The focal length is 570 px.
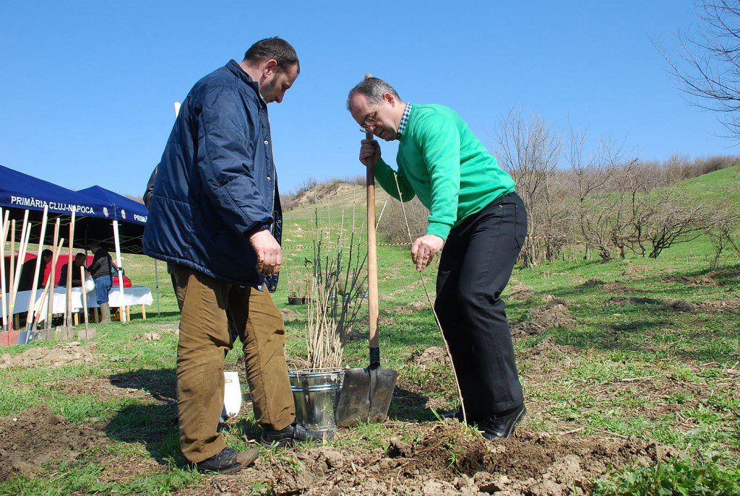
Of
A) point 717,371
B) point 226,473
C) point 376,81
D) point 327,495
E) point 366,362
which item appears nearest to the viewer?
point 327,495

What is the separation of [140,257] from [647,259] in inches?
983

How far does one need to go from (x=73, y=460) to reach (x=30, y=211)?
29.8 feet

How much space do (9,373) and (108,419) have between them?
203 centimetres

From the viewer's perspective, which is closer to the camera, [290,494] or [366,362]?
[290,494]

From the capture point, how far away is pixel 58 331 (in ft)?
24.7

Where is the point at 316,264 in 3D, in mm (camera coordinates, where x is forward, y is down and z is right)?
(3809, 112, -357)

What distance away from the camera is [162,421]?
11.4ft

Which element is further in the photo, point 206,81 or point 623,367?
point 623,367

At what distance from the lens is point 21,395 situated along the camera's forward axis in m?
4.09

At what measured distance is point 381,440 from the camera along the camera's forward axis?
9.03 feet

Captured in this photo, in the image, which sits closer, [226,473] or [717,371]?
[226,473]

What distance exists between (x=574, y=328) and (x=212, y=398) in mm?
4309

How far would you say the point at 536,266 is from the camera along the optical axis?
19859mm

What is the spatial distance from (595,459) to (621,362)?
207 cm

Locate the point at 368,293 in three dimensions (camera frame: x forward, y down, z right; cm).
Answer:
(324, 26, -1)

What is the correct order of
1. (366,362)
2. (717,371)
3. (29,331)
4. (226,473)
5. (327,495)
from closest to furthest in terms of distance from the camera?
1. (327,495)
2. (226,473)
3. (717,371)
4. (366,362)
5. (29,331)

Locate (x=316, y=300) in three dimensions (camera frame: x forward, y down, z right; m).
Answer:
(3.71, 0.35, -0.35)

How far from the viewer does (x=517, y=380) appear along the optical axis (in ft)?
9.14

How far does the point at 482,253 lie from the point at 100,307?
10.4 meters

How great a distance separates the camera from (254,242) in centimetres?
236

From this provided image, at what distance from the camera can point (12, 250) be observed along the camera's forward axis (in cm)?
769

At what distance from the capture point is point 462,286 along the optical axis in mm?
2736
